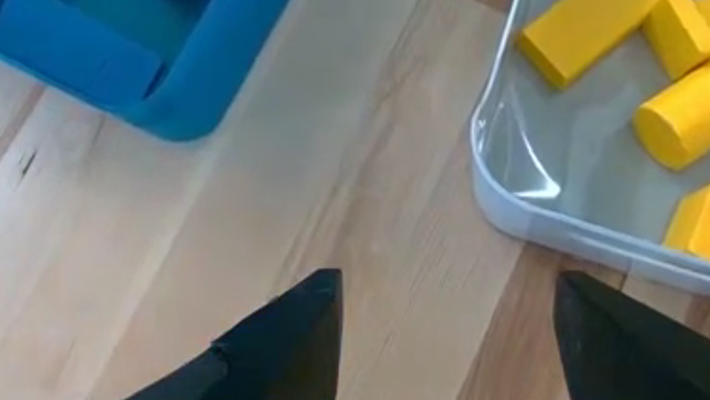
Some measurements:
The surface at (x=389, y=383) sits 24.7 centimeters from the camera.
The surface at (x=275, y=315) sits 8.6 centimeters from the camera.
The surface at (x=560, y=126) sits 25.9 centimeters from the camera.
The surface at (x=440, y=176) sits 26.2 centimeters from the camera.
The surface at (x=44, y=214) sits 27.6 centimeters from the camera.
